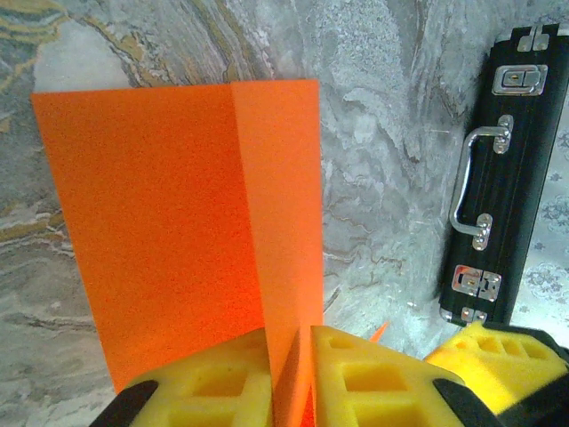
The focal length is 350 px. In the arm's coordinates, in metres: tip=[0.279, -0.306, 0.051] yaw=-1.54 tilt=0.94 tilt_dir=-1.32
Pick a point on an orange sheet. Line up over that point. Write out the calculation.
Orange sheet: at (188, 186)
Spot straight below the gripper: (211, 306)
Error right in the picture ≈ -0.005 m
Error up in the picture ≈ 0.040 m
Picture right, in the arm's axes = (cos(yaw), sin(yaw)) = (cos(-1.54), sin(-1.54)) = (0.031, -1.000)
Picture up, in the arm's axes = (-sin(yaw), cos(yaw)) = (1.000, 0.031)
Move = error right × picture right + error up × picture up = -0.005 × (0.031, -1.000) + 0.040 × (1.000, 0.031) = (0.040, 0.006) m
Goal = tip + move = (0.279, -0.306) + (0.040, 0.006) = (0.319, -0.300) m
Length of the move = √(0.040² + 0.006²) = 0.040 m
Lined up already (within 0.02 m)? 0.040 ≥ 0.02, so no
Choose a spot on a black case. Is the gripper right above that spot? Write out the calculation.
Black case: at (526, 73)
Spot straight below the gripper: (211, 306)
Error right in the picture ≈ 0.335 m
Error up in the picture ≈ 0.097 m
Picture right, in the arm's axes = (cos(yaw), sin(yaw)) = (cos(-1.54), sin(-1.54)) = (0.031, -1.000)
Picture up, in the arm's axes = (-sin(yaw), cos(yaw)) = (1.000, 0.031)
Move = error right × picture right + error up × picture up = 0.335 × (0.031, -1.000) + 0.097 × (1.000, 0.031) = (0.107, -0.332) m
Goal = tip + move = (0.279, -0.306) + (0.107, -0.332) = (0.386, -0.638) m
Length of the move = √(0.107² + (-0.332)²) = 0.349 m
Lined up (within 0.02 m)? 0.349 ≥ 0.02, so no
